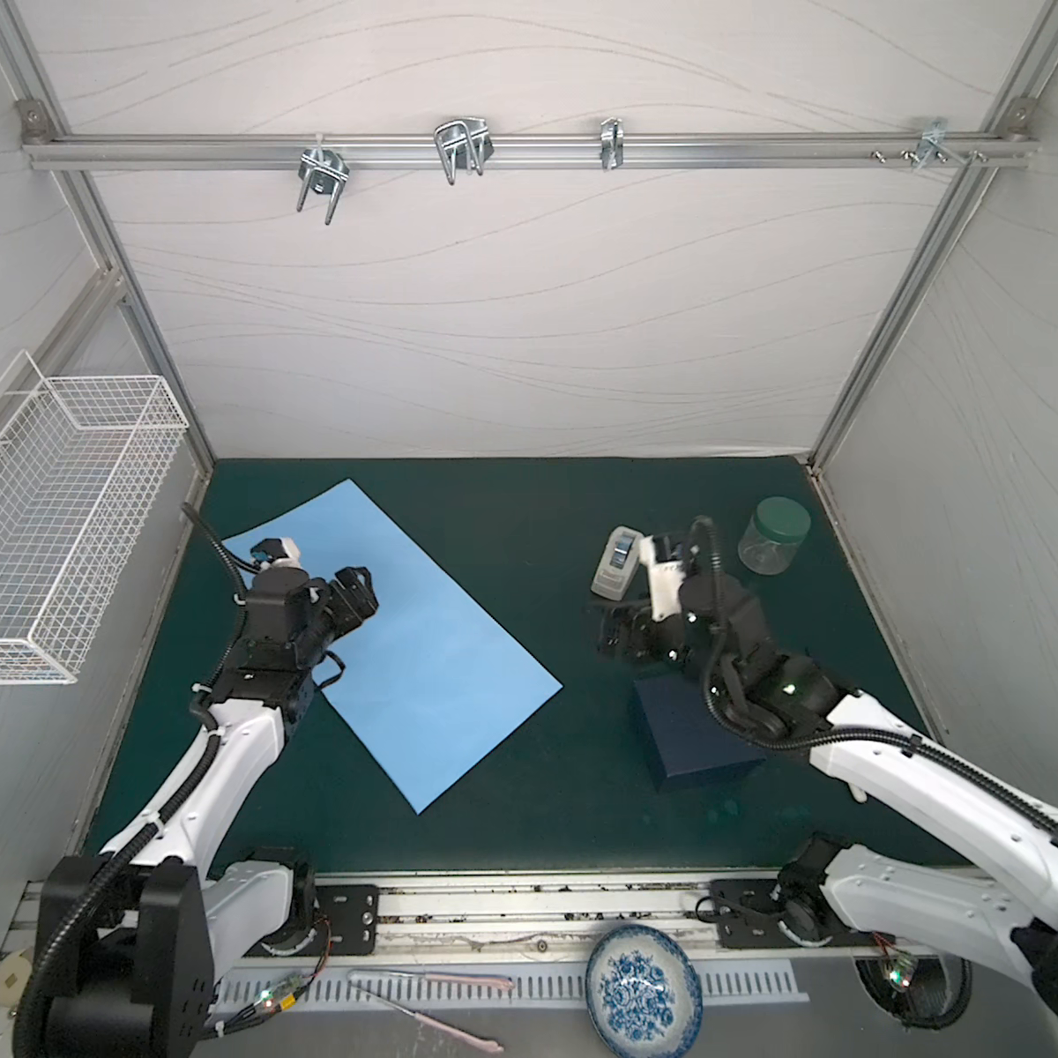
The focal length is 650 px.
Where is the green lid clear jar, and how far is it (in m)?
(770, 542), 1.028 m
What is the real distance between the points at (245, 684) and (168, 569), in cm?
62.6
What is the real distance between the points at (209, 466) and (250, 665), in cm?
72.2
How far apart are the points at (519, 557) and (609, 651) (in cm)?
39.7
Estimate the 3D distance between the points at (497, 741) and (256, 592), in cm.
42.0
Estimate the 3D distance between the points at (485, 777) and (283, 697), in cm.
37.2
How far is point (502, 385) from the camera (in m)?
1.154
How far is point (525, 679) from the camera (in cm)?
98.5
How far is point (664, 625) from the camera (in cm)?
69.3
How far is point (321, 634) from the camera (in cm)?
73.3
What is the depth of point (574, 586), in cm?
106.3
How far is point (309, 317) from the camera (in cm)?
104.2
